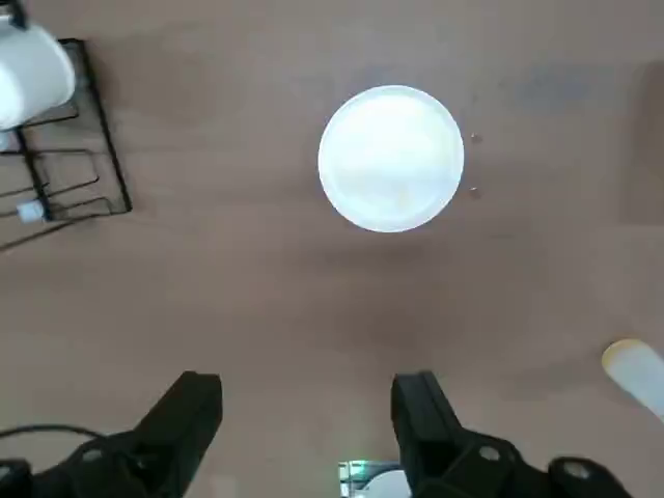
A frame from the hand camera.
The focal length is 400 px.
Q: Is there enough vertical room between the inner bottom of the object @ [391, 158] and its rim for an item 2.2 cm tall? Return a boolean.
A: False
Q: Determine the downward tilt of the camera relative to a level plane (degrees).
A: 71
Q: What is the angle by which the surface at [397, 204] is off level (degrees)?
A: 9
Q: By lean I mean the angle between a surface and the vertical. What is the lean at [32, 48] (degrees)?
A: 9
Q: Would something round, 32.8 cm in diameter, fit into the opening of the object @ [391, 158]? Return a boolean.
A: False
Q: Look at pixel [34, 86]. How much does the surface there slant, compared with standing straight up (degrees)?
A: 7
